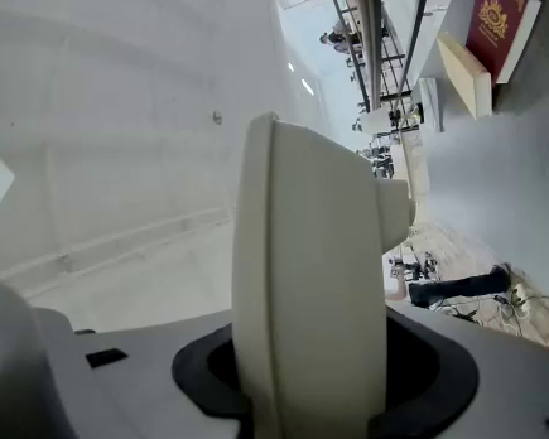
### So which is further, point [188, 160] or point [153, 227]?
point [188, 160]

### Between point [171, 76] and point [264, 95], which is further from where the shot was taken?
point [264, 95]

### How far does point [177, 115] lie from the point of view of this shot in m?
2.70

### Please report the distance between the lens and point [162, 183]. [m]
2.49

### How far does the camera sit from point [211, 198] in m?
3.10

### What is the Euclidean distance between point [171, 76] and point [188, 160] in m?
1.45

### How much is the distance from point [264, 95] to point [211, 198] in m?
2.11

